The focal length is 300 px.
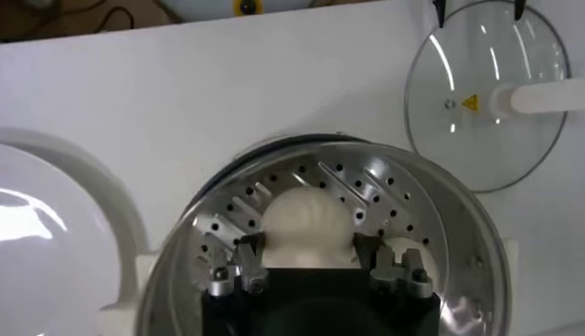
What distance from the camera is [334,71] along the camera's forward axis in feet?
1.40

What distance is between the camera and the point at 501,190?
0.51 metres

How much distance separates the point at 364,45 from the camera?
0.43m

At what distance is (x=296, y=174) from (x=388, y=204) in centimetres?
9.8

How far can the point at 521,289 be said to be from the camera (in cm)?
54.7

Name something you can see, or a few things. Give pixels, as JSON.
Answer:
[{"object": "bun", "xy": [308, 219]}]

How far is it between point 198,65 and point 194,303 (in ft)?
0.94

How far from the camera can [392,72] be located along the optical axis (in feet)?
1.45

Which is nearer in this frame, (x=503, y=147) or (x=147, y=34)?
(x=147, y=34)

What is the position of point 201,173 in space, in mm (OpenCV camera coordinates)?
(-129, 2, 415)

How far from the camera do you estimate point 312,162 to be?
28.3cm

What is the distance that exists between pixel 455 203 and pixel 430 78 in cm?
25.7

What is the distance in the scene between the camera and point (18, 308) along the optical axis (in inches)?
15.42

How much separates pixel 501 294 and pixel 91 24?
1.35 meters

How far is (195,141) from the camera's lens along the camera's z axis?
1.338 feet

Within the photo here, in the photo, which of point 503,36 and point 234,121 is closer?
point 234,121

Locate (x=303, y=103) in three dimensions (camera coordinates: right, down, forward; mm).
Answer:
(10, -95, 426)

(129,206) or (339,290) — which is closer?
(339,290)
